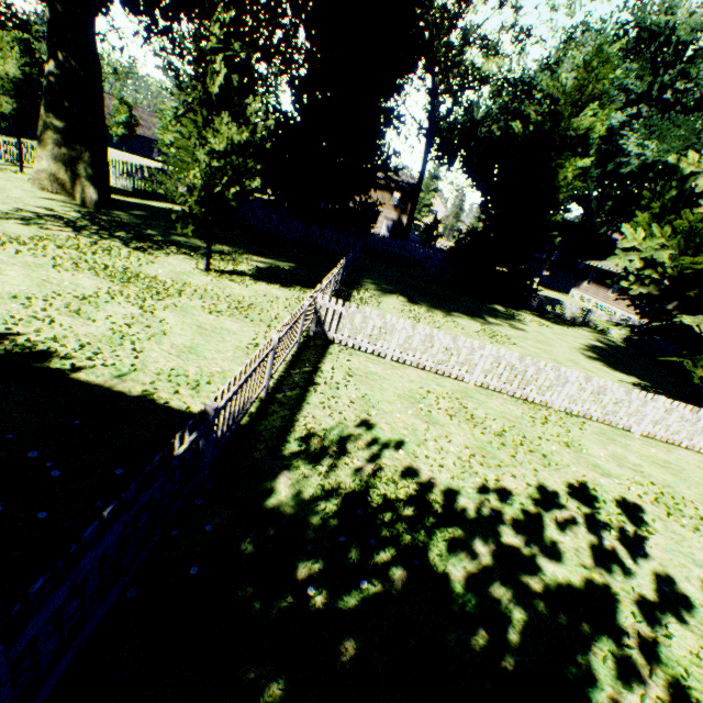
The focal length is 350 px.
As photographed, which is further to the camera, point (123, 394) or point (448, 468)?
point (448, 468)

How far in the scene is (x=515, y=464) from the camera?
22.9 feet

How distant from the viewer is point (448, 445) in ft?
23.2

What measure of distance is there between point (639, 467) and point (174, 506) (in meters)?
10.1

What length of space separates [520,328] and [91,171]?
909 inches

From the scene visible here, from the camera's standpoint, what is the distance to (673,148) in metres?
29.0

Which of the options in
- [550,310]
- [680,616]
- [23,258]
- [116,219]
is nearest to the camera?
[680,616]

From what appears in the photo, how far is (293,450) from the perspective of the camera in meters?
5.70

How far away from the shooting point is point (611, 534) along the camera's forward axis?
5.99 metres

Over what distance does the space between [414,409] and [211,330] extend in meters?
5.34

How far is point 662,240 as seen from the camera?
12156 mm

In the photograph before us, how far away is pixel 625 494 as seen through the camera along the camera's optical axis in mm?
7211

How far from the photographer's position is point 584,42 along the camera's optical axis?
3569 centimetres

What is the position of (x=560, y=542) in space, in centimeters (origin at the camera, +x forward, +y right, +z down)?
(550, 327, 298)

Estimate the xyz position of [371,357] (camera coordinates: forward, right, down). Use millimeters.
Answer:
(10016, 579, 172)

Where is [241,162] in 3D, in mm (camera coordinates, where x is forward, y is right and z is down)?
(10430, -3276, -5622)

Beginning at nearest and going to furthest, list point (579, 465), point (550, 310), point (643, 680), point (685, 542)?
point (643, 680), point (685, 542), point (579, 465), point (550, 310)

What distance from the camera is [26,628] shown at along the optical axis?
2.08 meters

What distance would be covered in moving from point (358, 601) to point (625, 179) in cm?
4935

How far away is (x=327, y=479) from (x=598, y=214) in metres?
47.5

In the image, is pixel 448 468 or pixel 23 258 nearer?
pixel 448 468

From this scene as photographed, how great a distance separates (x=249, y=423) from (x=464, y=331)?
1179 cm

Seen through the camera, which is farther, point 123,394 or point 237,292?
point 237,292
